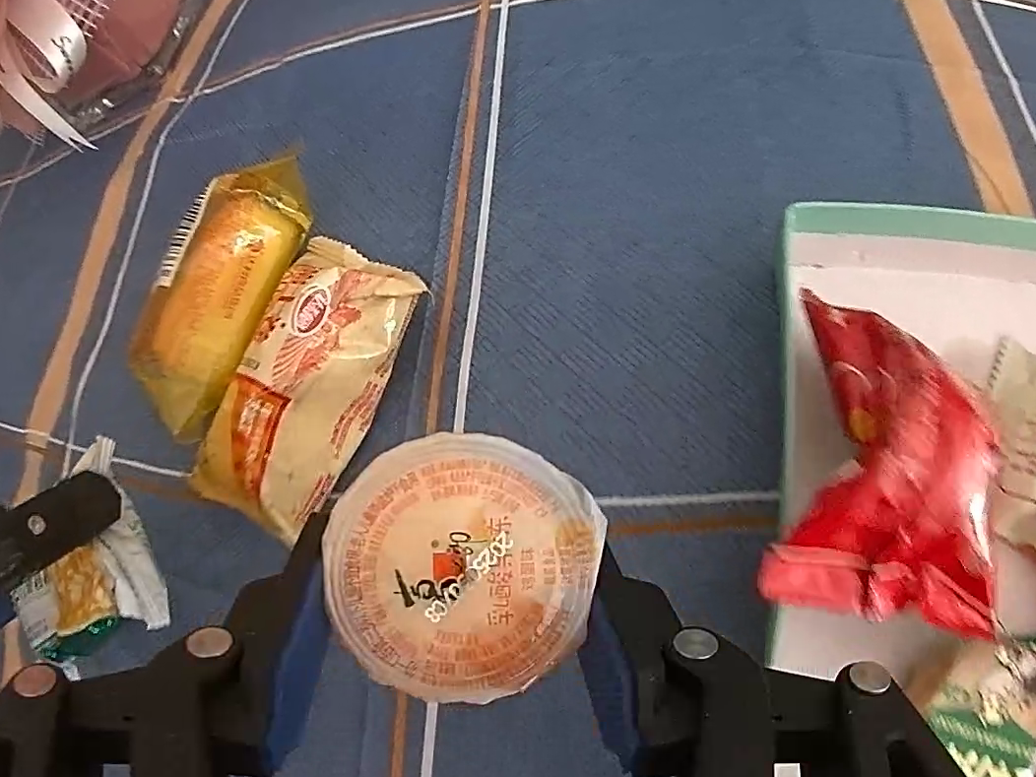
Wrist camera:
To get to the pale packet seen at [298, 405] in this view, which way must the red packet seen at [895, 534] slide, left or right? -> left
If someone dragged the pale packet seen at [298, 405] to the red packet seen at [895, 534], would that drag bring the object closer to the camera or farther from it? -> closer
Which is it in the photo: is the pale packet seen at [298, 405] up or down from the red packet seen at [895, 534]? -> up
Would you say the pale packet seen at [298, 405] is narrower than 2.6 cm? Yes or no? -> no
